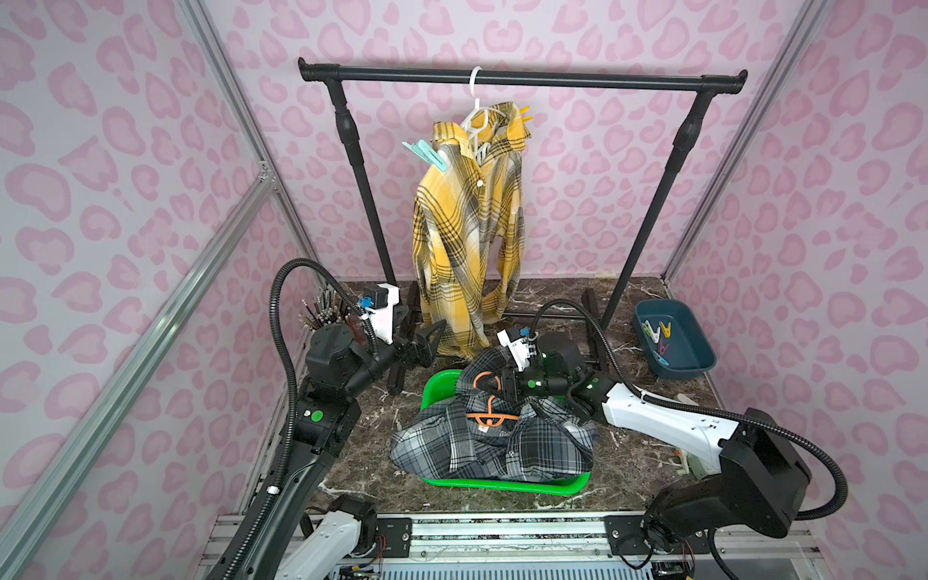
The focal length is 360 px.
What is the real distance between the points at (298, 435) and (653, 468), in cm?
77.3
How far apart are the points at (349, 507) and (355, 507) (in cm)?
1.1
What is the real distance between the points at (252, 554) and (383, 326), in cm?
31.8
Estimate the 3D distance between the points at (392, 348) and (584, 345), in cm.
66.3
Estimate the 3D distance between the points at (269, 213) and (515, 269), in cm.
68.7
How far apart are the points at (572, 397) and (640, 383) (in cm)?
45.6
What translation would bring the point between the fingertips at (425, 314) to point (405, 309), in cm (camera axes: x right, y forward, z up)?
-4.0, 2.1, 1.0
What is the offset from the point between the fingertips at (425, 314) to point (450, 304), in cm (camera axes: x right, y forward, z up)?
4.4, 5.3, 1.9
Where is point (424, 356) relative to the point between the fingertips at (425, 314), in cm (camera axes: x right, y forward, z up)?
1.0, -7.7, -6.8
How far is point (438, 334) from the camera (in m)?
0.631
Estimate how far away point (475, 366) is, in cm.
89.0
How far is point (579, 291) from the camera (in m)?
1.200
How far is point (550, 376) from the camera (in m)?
0.688
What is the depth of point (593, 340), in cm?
103.7
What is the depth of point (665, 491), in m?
0.678
